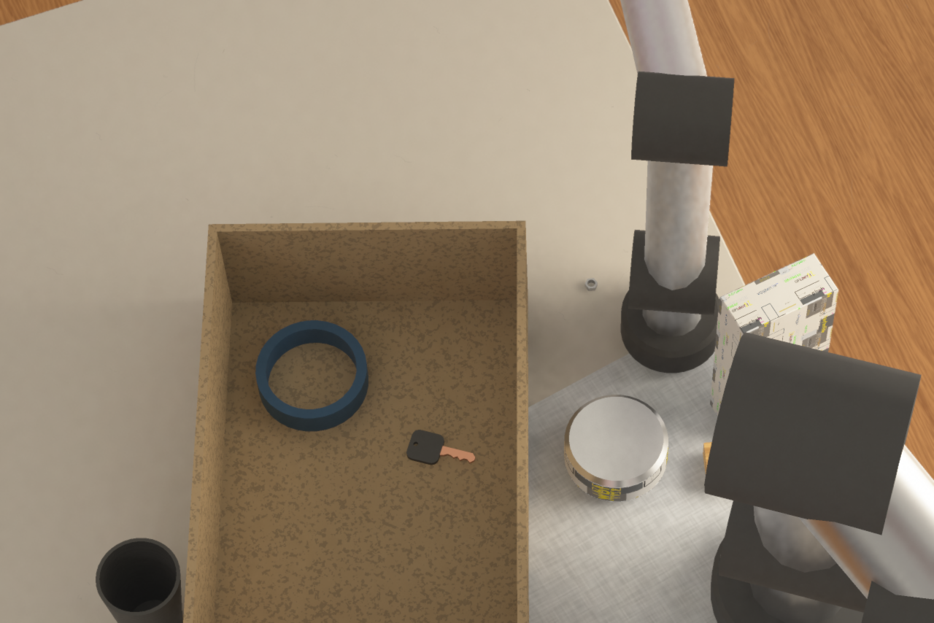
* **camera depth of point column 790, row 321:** 7 ft
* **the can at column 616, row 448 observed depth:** 7 ft
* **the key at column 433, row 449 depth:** 8 ft
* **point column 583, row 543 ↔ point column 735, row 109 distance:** 4 ft
